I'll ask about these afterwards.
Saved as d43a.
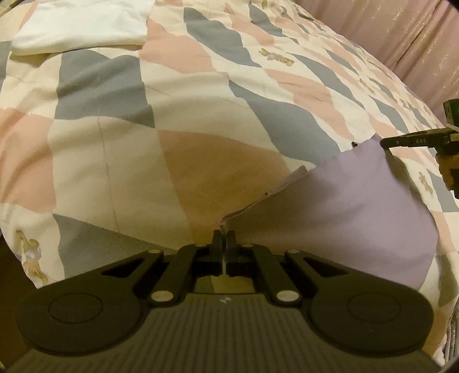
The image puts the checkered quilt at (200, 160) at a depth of 8.6 inches.
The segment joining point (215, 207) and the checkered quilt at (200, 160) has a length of 2.0 inches.
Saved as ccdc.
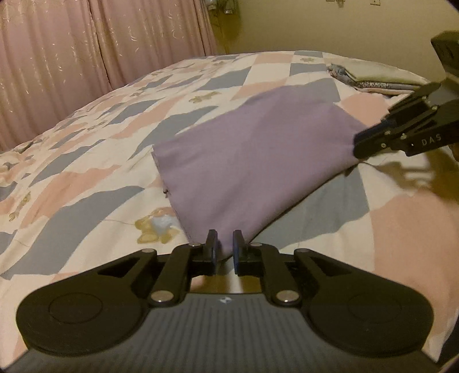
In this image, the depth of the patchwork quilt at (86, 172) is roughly 13.0 inches.
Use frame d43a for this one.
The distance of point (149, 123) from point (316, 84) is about 14.3 inches.
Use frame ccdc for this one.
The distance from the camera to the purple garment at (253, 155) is 8.7 inches.
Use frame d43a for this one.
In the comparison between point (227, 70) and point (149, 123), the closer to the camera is point (149, 123).
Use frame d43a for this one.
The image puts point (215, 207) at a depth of 8.0 inches.
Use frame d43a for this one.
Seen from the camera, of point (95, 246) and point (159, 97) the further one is point (159, 97).
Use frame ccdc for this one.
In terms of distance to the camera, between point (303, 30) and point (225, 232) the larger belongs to point (303, 30).
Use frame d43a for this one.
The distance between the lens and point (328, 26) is 53.0 inches.
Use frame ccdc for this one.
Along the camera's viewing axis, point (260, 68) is 24.1 inches out.
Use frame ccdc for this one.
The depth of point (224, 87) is 21.7 inches.
